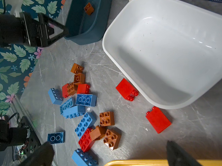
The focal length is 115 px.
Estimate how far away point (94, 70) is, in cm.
38.3
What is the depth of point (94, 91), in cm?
35.8
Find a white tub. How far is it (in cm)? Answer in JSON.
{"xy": [168, 44], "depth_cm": 26.9}
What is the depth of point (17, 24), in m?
0.246
